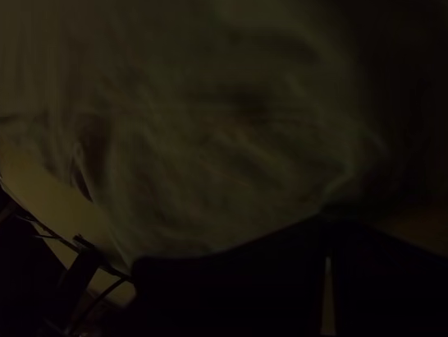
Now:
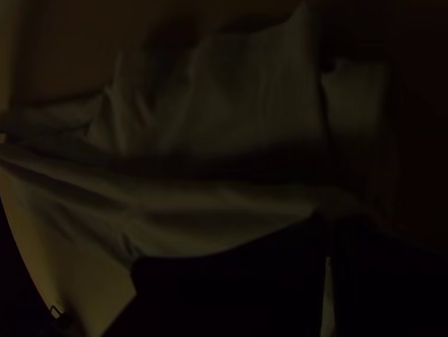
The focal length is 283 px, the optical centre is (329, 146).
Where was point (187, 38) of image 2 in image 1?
out of view
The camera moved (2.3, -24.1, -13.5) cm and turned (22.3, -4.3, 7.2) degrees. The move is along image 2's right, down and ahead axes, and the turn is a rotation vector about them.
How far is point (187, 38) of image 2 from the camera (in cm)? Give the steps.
Same point in image 1: out of view, so can't triangulate
Depth: about 14.7 cm
